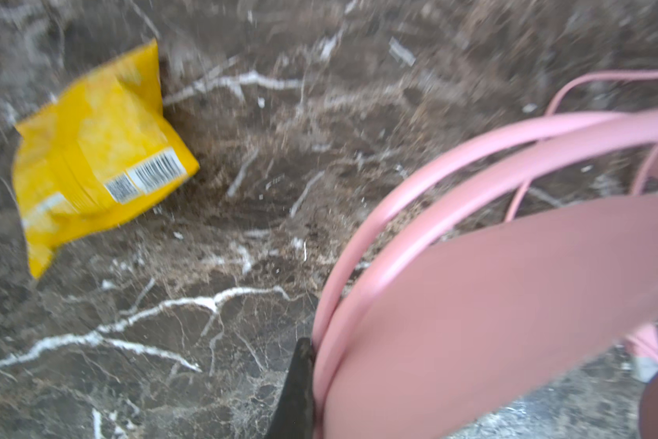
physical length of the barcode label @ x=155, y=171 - 5 cm.
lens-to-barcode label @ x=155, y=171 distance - 17 cm.
